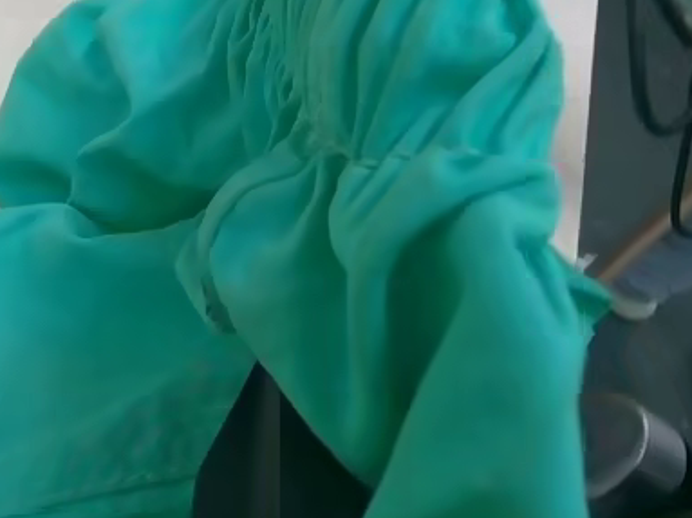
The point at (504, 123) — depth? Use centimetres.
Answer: Roughly 7 centimetres from the viewpoint.
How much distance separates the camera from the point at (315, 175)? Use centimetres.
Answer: 8 centimetres from the camera.
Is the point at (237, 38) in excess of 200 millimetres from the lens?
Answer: No.
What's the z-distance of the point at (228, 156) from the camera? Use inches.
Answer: 5 inches or so.
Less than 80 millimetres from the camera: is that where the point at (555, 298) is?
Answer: Yes.
